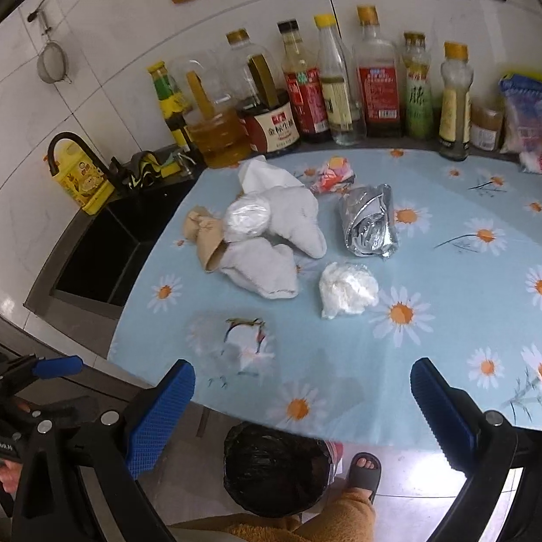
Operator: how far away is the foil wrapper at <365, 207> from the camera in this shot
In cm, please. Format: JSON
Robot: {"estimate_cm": 25.9}
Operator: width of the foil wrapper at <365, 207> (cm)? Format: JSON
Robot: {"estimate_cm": 5.5}
